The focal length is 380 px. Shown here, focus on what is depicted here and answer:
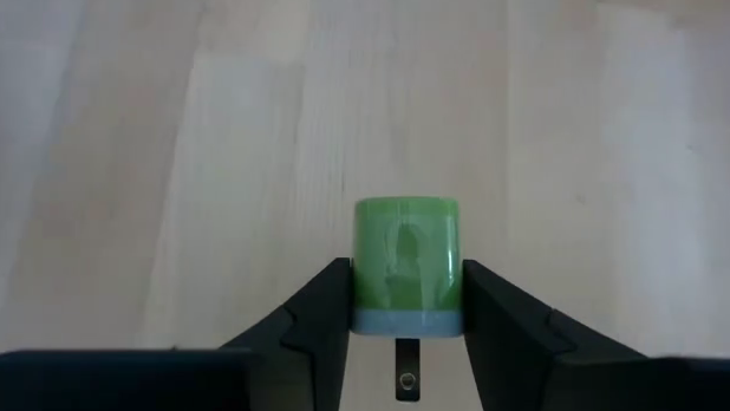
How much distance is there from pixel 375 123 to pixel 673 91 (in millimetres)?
149

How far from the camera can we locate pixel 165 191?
0.485 feet

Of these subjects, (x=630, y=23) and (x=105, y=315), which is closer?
(x=105, y=315)

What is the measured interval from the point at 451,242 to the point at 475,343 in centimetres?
2.4

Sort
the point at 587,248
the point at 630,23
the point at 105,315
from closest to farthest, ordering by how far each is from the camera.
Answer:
the point at 105,315, the point at 587,248, the point at 630,23

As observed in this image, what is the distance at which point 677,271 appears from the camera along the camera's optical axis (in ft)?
0.536

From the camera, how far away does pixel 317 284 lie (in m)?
0.087

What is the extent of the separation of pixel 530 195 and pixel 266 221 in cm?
11.1

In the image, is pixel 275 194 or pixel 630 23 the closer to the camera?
pixel 275 194

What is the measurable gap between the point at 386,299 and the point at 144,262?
10.1 centimetres

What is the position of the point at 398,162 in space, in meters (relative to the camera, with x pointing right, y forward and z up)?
(0.014, 0.161, 0.018)

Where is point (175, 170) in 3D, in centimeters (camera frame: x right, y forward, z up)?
(-7.5, 15.0, 1.4)

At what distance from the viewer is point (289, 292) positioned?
0.475ft

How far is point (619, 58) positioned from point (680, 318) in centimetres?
12.3

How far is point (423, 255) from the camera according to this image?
0.299ft

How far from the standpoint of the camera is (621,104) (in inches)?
7.05

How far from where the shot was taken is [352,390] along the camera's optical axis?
13.9cm

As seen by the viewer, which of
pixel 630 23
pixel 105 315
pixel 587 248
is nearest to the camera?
pixel 105 315

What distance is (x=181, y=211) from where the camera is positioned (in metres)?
0.147

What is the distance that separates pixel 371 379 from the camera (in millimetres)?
141

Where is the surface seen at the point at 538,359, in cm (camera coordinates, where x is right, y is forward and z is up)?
(2.8, 6.1, -2.5)

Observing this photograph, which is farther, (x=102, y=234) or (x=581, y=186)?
(x=581, y=186)

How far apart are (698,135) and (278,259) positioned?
0.665ft
